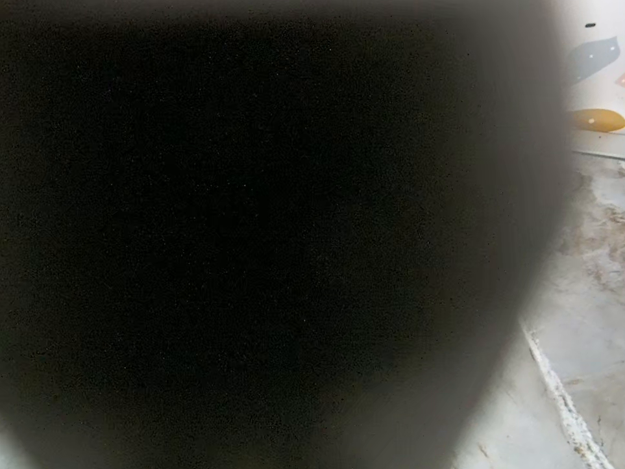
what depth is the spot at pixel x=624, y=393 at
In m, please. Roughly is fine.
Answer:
Approximately 0.25 m
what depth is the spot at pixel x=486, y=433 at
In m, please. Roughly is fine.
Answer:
Approximately 0.25 m
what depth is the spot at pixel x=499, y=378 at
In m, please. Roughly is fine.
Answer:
Approximately 0.27 m
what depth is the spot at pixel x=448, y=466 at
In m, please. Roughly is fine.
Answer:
Approximately 0.24 m
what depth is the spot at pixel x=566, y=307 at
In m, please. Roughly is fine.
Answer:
Approximately 0.28 m
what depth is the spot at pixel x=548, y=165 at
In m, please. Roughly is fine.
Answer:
Approximately 0.33 m
